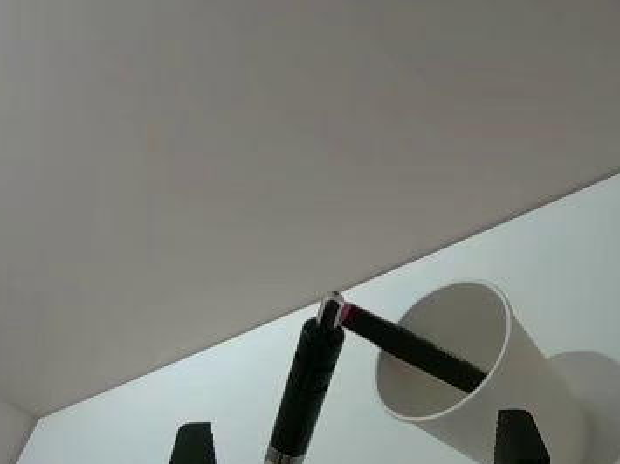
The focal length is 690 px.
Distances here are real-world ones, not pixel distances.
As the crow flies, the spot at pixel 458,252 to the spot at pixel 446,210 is 0.043 metres.
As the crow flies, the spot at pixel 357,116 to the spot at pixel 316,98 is 0.034 metres.
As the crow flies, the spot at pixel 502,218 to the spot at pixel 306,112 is 0.190 metres.
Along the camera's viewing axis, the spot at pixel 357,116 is 0.533 metres out.
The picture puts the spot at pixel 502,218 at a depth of 0.581 metres.
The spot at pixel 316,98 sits 0.528 metres from the camera.
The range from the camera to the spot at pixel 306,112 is 0.540 metres.
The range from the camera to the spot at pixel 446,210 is 0.586 metres.
